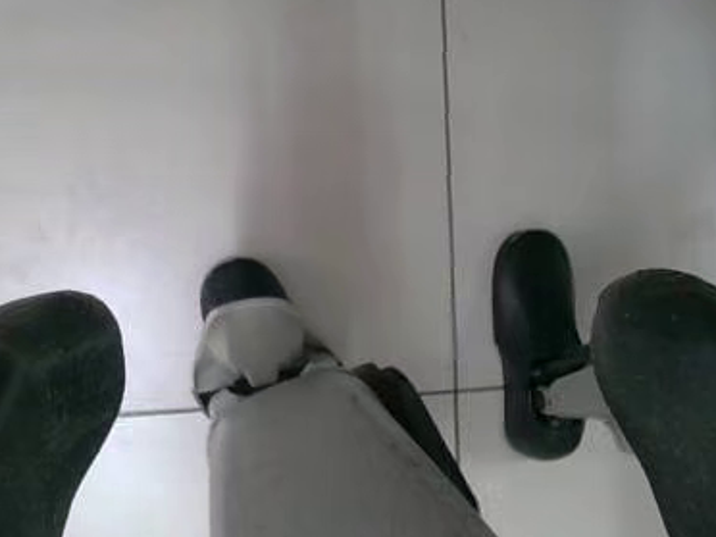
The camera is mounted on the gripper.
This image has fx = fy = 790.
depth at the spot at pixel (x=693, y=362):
8.4 cm
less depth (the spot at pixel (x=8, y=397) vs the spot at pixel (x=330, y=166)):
the spot at pixel (x=8, y=397)
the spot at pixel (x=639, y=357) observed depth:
9.4 cm
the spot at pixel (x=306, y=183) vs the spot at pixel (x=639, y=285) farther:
the spot at pixel (x=306, y=183)
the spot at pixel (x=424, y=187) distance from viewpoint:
62.2 cm
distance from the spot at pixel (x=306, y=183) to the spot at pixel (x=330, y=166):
2.2 cm
